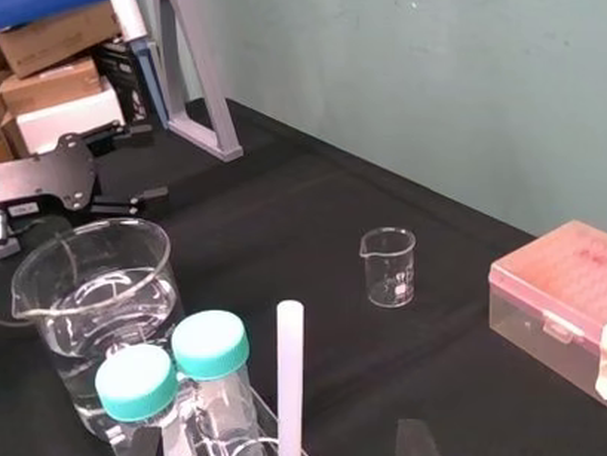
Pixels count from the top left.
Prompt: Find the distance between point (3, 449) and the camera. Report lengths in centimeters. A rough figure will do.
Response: Somewhere near 37 cm.

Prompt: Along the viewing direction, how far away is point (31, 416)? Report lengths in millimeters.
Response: Close to 392 mm.

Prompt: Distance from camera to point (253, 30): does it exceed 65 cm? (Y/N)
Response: Y

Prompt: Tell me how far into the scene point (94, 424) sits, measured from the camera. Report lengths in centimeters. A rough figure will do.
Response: I'd estimate 36 cm.

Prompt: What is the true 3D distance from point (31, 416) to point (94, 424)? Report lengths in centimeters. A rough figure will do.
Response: Just about 7 cm.

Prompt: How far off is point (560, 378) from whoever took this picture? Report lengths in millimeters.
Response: I'd estimate 379 mm.

